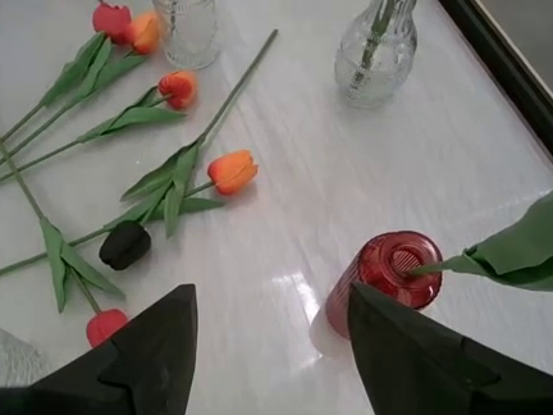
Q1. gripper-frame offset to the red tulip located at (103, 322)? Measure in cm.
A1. In the tool frame, the offset from the fingertips to the red tulip located at (103, 322) is 11.5 centimeters left, 12.4 centimeters down and 18.4 centimeters forward.

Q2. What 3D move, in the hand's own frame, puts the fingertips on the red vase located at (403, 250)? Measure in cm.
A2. In the end effector's own frame, reaching the red vase located at (403, 250) takes a move of 8.6 centimeters right, 3.9 centimeters down and 12.7 centimeters forward.

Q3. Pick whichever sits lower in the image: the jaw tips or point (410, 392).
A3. Point (410, 392) is lower in the image.

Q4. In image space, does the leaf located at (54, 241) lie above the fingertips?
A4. Yes.

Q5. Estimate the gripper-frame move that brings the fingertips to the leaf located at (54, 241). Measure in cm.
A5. The hand-frame displacement from the fingertips to the leaf located at (54, 241) is 17.2 centimeters left, 8.1 centimeters down and 24.5 centimeters forward.

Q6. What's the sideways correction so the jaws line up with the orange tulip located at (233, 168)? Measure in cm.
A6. For the orange tulip located at (233, 168): 1.3 centimeters left.

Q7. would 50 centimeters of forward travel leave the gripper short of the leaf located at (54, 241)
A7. no

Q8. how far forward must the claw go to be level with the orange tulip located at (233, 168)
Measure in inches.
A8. The orange tulip located at (233, 168) is 10.8 inches ahead.

